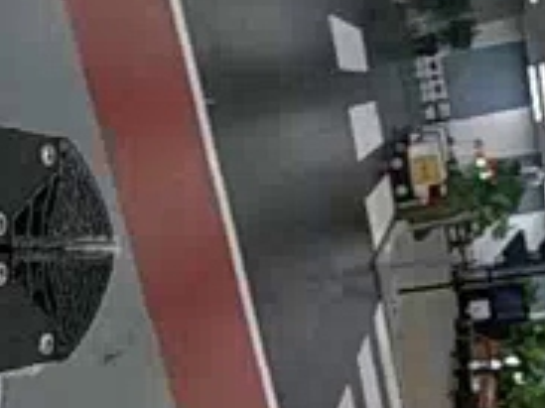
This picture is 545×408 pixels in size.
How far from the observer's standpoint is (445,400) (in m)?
9.599

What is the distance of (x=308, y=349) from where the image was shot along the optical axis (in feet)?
13.124

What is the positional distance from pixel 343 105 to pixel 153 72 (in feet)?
13.090

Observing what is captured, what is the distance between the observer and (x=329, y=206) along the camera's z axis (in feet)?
17.031

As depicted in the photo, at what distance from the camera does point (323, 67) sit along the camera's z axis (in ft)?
19.159

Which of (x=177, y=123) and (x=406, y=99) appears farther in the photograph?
(x=406, y=99)

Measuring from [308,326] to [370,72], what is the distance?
207.81 inches

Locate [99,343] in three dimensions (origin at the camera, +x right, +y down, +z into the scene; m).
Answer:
(-0.519, 0.426, 1.984)

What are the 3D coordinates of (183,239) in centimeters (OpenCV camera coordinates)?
(-35.5, 14.8, 265.0)

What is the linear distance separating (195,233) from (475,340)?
12.042m

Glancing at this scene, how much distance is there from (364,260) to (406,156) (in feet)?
11.980

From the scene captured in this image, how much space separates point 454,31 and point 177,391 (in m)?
13.453

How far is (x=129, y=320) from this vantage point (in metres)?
2.166

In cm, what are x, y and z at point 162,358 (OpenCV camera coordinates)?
(-39.0, 55.6, 232.3)

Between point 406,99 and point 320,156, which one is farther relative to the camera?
point 406,99

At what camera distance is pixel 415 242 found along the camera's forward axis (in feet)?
29.208

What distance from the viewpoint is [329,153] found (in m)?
5.515

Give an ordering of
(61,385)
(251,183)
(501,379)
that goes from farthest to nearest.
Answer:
1. (501,379)
2. (251,183)
3. (61,385)

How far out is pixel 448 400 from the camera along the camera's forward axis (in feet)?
33.216

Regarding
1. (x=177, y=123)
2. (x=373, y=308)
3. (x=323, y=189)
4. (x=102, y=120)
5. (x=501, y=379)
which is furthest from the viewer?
(x=501, y=379)

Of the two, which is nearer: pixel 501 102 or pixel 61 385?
pixel 61 385

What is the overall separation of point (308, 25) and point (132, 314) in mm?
3965

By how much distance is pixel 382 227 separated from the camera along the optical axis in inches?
295.57
